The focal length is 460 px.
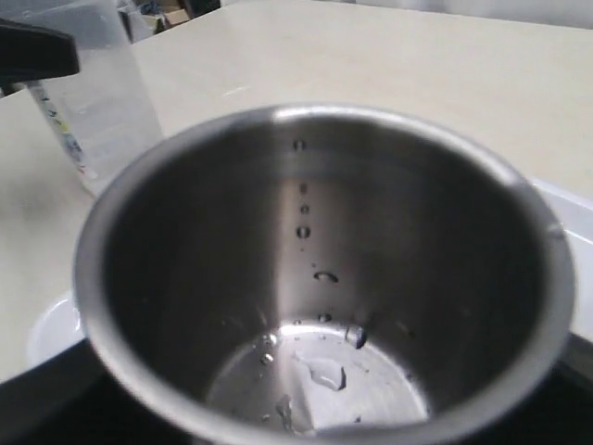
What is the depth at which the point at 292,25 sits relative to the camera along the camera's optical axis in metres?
0.604

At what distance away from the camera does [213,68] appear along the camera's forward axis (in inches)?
21.22

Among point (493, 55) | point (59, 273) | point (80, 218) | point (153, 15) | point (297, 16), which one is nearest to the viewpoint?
point (59, 273)

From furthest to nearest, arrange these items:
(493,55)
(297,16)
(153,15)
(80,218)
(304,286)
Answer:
(153,15), (297,16), (493,55), (80,218), (304,286)

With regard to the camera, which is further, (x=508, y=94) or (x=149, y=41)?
(x=149, y=41)

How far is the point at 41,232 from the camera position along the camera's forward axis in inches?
13.24

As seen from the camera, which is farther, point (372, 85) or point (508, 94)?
point (372, 85)

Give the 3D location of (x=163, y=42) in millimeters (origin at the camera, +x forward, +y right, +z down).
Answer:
(667, -192, -236)

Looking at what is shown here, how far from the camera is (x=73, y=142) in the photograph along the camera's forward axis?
295 millimetres

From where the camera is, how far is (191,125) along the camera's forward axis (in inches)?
16.87

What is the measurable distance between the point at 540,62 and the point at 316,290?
339mm

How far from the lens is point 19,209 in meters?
0.369

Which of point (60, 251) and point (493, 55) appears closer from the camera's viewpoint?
point (60, 251)

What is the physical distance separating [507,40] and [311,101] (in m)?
0.190

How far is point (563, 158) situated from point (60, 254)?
0.325m

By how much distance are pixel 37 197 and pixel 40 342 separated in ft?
0.573

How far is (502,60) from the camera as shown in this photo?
0.394 metres

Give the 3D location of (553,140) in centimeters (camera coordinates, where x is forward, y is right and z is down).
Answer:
(29.0, 16.2, -4.1)

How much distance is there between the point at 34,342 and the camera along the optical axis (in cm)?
24.4

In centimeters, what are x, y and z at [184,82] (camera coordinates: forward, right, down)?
(52.1, -12.6, -13.8)

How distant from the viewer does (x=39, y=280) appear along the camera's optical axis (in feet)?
0.957

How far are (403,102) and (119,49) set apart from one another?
21.8cm

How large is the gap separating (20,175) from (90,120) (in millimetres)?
176
